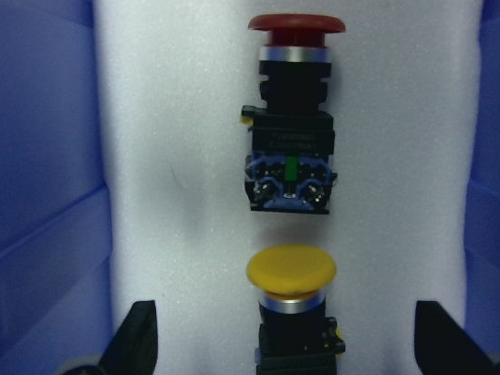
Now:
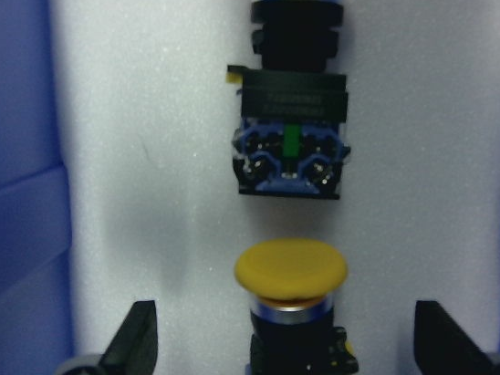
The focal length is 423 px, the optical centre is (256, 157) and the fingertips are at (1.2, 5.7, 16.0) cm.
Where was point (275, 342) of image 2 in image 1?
[278, 328]
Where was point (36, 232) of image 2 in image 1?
[87, 243]
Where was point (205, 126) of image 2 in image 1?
[221, 153]
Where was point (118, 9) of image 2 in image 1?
[151, 60]
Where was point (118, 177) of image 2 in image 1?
[150, 195]
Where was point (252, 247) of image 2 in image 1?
[259, 252]
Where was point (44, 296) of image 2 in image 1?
[92, 294]
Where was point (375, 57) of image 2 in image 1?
[358, 96]
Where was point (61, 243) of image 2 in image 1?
[104, 251]
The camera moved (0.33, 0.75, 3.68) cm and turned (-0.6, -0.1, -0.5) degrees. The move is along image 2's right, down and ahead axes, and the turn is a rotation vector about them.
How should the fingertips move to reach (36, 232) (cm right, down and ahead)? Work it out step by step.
In image 1: (87, 243)
Lens distortion: small
Without the rotation = (87, 243) rotated by (0.6, 0.1, 0.5) degrees = (87, 237)
Disparity in x = 87 - 36 = 51 px
Pixels from centre = 87 - 256 = -169 px
Depth = (focal length * move right - pixels from centre * move ahead) / disparity = (423 * 0.33 - (-169) * 3.68) / 51 = (139.59 - (-621.92)) / 51 = 761.51 / 51 = 14.9 cm
Right of the camera = (x - centre x) * depth / focal length = (36 - 256) * 14.9 / 423 = -7.7 cm
Down from the camera = (y - centre y) * depth / focal length = (232 - 157) * 14.9 / 423 = 2.6 cm
From the fingertips = (right, down, depth) - fingertips = (-7.7, 2.6, 14.9) - (1.2, 5.7, 16.0) = (-8.9, -3.1, -1.1) cm
Between the fingers? no
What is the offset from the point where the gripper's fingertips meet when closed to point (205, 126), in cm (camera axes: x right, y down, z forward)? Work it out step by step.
In image 1: (221, 153)
Lens distortion: small
Without the rotation = (221, 153) rotated by (0.6, 0.1, 0.5) degrees = (222, 148)
Disparity in y = 148 - 126 = 22 px
Pixels from centre = 148 - 157 = -9 px
Depth = (focal length * move down - pixels from centre * move ahead) / disparity = (423 * 0.75 - (-9) * 3.68) / 22 = (317.25 - (-33.12)) / 22 = 350.37 / 22 = 15.9 cm
Right of the camera = (x - centre x) * depth / focal length = (205 - 256) * 15.9 / 423 = -1.9 cm
Down from the camera = (y - centre y) * depth / focal length = (126 - 157) * 15.9 / 423 = -1.2 cm
From the fingertips = (right, down, depth) - fingertips = (-1.9, -1.2, 15.9) - (1.2, 5.7, 16.0) = (-3.1, -6.9, -0.1) cm
Between the fingers? no
